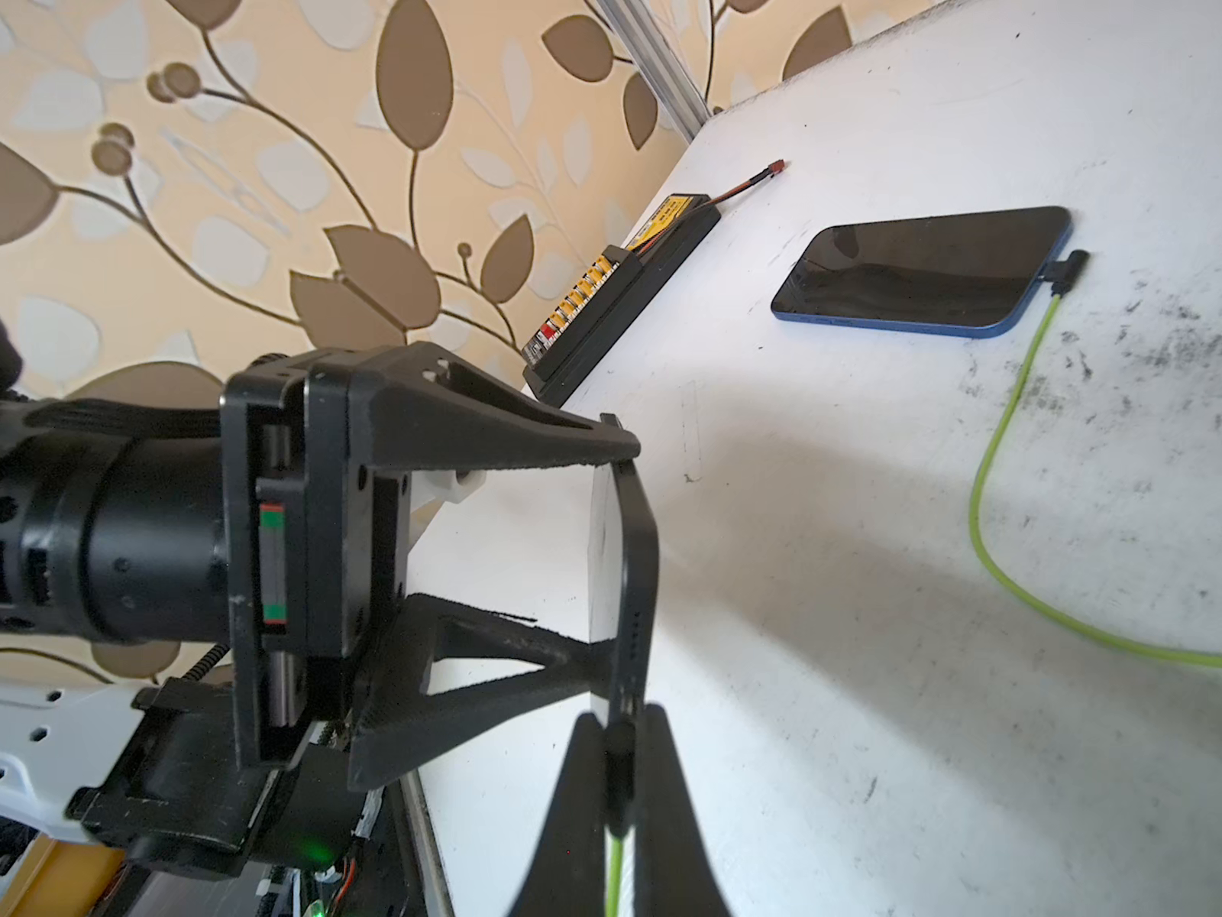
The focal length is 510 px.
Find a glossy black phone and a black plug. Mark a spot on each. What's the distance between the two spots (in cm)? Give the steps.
Glossy black phone: pixel (934, 275), depth ≈ 27.7 cm
Black plug: pixel (1061, 272), depth ≈ 23.1 cm
Gap across the image ≈ 3.2 cm
Depth gap = 27.7 - 23.1 = 4.6 cm
Straight-line distance = √(gap across the image² + depth gap²) = √(3.2² + 4.6²) = 5.6 cm
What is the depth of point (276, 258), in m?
0.541
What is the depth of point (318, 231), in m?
0.555
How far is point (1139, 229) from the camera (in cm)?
22.1
